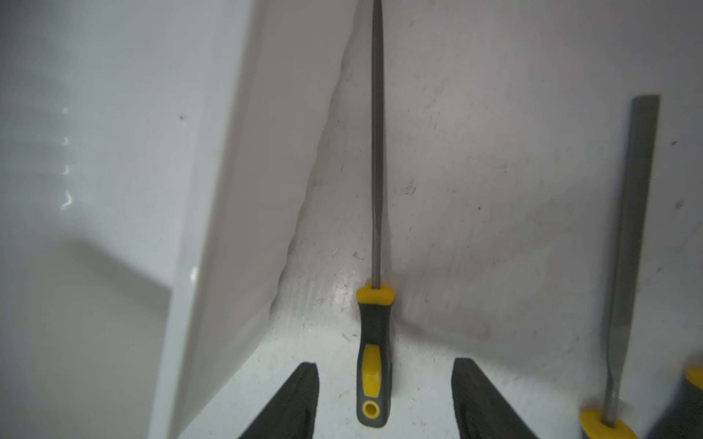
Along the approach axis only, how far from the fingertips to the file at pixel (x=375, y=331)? about 1.7 cm
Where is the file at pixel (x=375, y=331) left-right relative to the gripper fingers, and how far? right: 0.6 cm
